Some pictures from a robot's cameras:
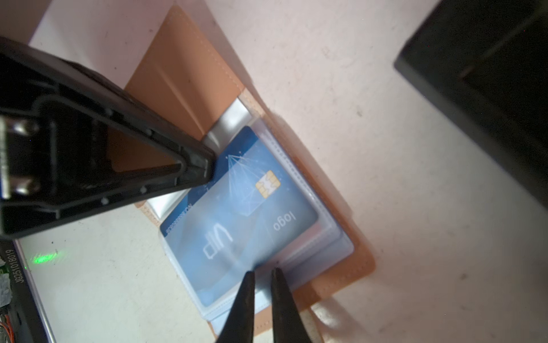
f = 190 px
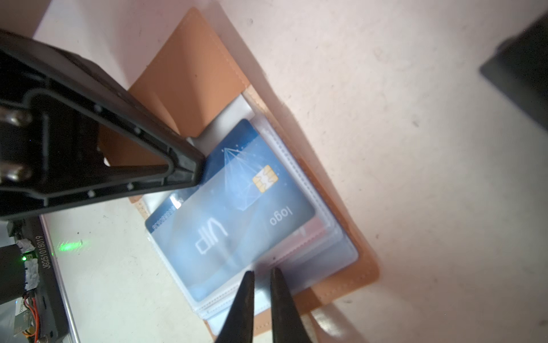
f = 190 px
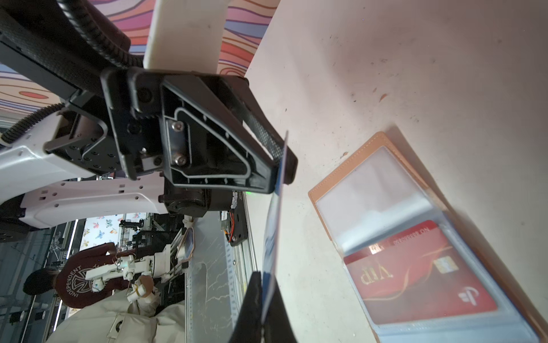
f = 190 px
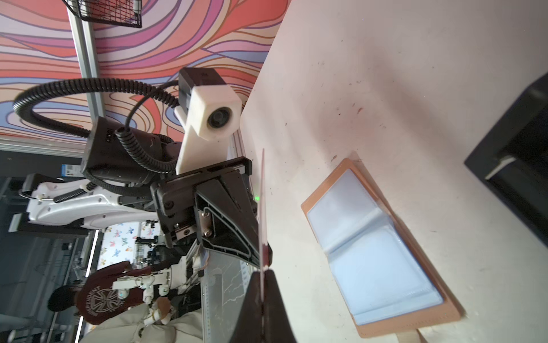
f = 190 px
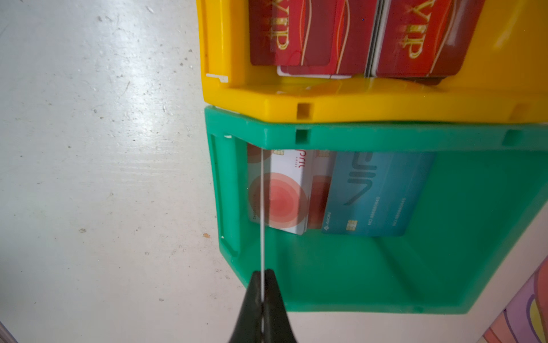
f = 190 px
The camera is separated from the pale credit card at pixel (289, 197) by 6.5 inches.
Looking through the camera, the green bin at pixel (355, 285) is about 5.5 inches away.
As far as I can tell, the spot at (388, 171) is 5.9 inches from the camera.
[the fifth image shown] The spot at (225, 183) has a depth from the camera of 5.5 inches.
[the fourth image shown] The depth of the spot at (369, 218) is 8.0 inches.
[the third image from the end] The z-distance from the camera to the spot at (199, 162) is 5.0 inches.
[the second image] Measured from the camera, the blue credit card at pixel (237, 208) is 3.8 inches away.
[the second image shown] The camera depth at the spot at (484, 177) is 2.6 inches.
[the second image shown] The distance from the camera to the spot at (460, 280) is 2.7 inches.
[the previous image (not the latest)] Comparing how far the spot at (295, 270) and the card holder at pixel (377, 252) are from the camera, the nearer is the card holder at pixel (377, 252).
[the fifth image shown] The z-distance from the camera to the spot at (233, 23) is 3.9 inches.
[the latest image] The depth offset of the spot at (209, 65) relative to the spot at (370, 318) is -5.8 inches.
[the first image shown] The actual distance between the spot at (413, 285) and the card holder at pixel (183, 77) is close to 5.8 inches.
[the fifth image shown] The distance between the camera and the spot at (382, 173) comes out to 5.9 inches.
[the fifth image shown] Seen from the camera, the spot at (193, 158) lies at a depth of 6.9 inches.
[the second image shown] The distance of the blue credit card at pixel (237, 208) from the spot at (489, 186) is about 3.8 inches.
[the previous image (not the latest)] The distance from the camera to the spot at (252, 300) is 2.8 inches.
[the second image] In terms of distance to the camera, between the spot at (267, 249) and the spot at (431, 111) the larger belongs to the spot at (267, 249).
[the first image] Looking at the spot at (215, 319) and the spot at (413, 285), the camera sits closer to the spot at (413, 285).
